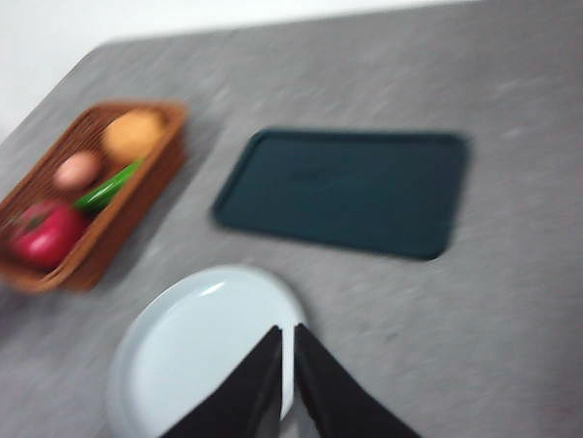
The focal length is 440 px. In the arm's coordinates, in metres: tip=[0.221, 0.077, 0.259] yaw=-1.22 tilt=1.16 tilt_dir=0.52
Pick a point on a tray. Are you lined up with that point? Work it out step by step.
Tray: at (81, 269)
Spot straight below the gripper: below the image
Error right in the image ≈ -0.300 m
Error up in the image ≈ 0.237 m
Image right, in the arm's axes = (cos(yaw), sin(yaw)) = (cos(-1.22), sin(-1.22)) = (0.344, -0.939)
Image up, in the arm's axes = (-sin(yaw), cos(yaw)) = (0.939, 0.344)
Move = error right × image right + error up × image up = -0.300 × (0.344, -0.939) + 0.237 × (0.939, 0.344) = (0.119, 0.363) m
Target = tip + move = (0.221, 0.077) + (0.119, 0.363) = (0.340, 0.440) m
Length of the move = √(0.119² + 0.363²) = 0.382 m
Lined up (within 0.02 m)? 0.382 ≥ 0.02, so no
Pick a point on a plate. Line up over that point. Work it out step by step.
Plate: at (190, 337)
Spot straight below the gripper: below the image
Error right in the image ≈ -0.176 m
Error up in the image ≈ 0.155 m
Image right, in the arm's axes = (cos(yaw), sin(yaw)) = (cos(-1.22), sin(-1.22)) = (0.344, -0.939)
Image up, in the arm's axes = (-sin(yaw), cos(yaw)) = (0.939, 0.344)
Move = error right × image right + error up × image up = -0.176 × (0.344, -0.939) + 0.155 × (0.939, 0.344) = (0.085, 0.219) m
Target = tip + move = (0.221, 0.077) + (0.085, 0.219) = (0.306, 0.296) m
Length of the move = √(0.085² + 0.219²) = 0.235 m
Lined up before moving (within 0.02 m)? 0.235 ≥ 0.02, so no
